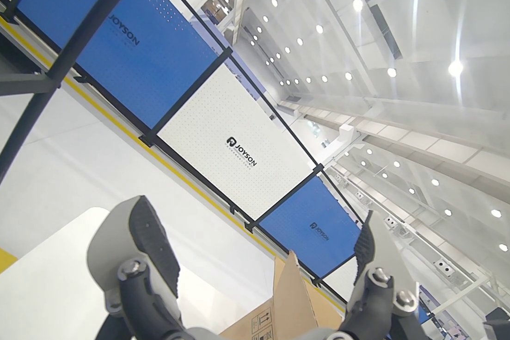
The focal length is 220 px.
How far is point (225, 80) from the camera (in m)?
1.98
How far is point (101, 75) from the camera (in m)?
1.82
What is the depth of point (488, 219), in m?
7.22
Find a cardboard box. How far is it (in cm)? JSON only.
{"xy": [259, 326], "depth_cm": 39.7}
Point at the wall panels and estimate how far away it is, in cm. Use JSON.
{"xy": [208, 115], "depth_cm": 209.5}
